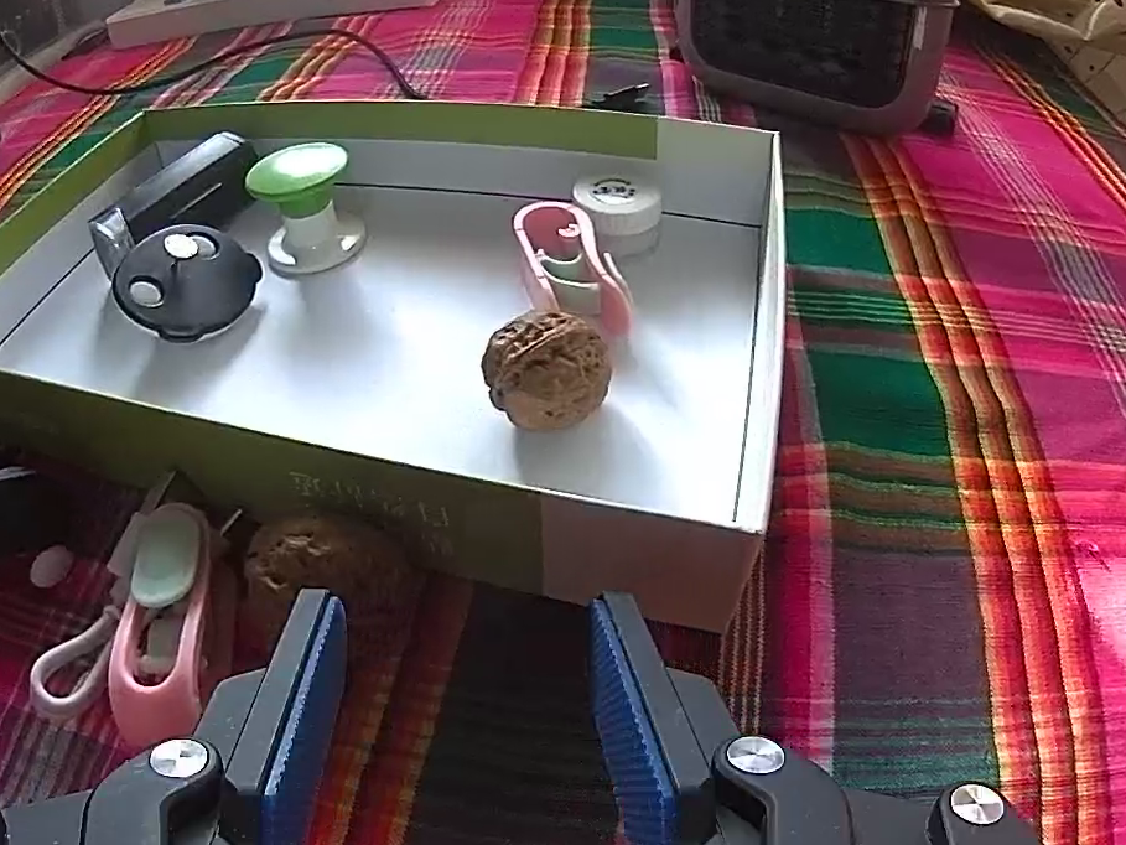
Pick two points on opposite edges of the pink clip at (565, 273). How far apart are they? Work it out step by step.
Physical size ≈ 2.3 cm
Edge pixels: (526, 291), (607, 256)
Apparent size = sqrt((607 - 526)^2 + (291 - 256)^2) = 88 px
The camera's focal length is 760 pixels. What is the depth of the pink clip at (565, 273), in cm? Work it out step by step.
Depth = focal length * physical size / apparent size = 760 * 2.3 / 88 = 19.9 cm
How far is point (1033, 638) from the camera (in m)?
0.125
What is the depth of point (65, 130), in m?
0.375
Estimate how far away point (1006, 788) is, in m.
0.105
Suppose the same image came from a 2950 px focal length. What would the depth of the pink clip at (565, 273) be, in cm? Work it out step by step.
Depth = focal length * physical size / apparent size = 2950 * 2.3 / 88 = 77.1 cm
